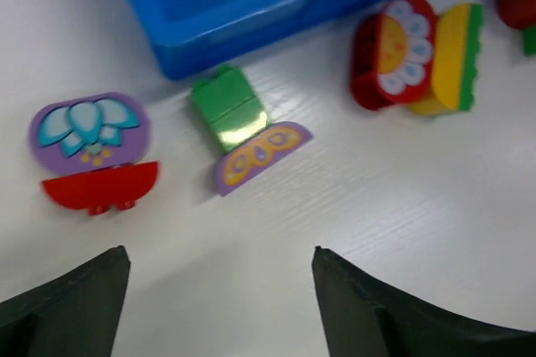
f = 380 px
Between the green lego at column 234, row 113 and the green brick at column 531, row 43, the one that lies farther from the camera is the green brick.
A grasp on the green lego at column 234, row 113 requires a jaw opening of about 3.2 cm.
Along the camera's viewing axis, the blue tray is 15.5 cm out.
